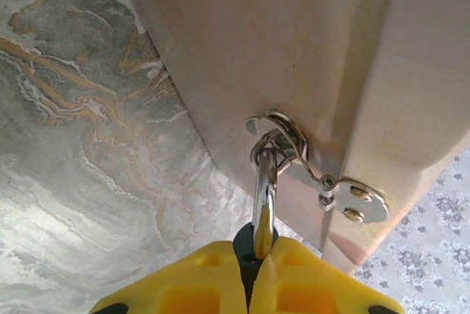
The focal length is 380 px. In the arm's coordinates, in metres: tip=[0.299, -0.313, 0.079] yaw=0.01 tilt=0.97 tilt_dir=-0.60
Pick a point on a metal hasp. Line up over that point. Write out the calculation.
Metal hasp: at (360, 202)
Going straight down, the gripper lands at: (91, 132)
Offset right in the picture ≈ 0.025 m
Offset up in the picture ≈ 0.015 m (measured parallel to the ground, though from here the point appears below the landing spot)
Picture right, in the arm's axes = (cos(yaw), sin(yaw)) = (cos(0.01), sin(0.01)) = (1.000, 0.010)
Picture up, in the arm's axes = (-sin(yaw), cos(yaw)) = (-0.010, 1.000)
Move = offset right × picture right + offset up × picture up = 0.025 × (1.000, 0.010) + 0.015 × (-0.010, 1.000) = (0.025, 0.015) m
Target = tip + move = (0.299, -0.313) + (0.025, 0.015) = (0.324, -0.298) m
Length of the move = √(0.025² + 0.015²) = 0.029 m
Lined up before moving (within 0.02 m)? 0.029 ≥ 0.02, so no
